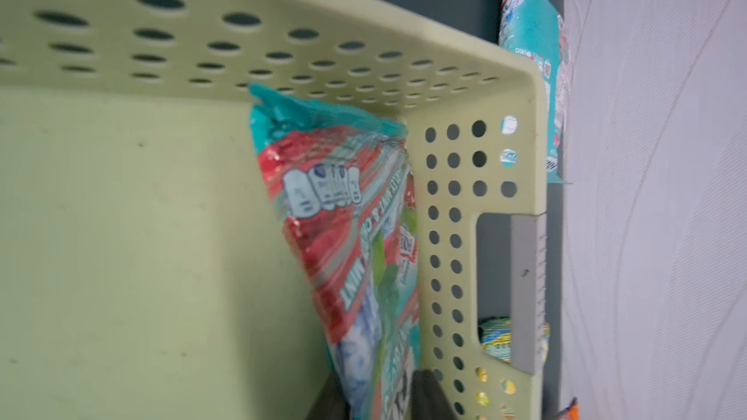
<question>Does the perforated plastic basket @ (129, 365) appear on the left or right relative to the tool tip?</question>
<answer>left</answer>
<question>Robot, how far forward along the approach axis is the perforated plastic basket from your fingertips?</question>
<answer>around 0.016 m</answer>
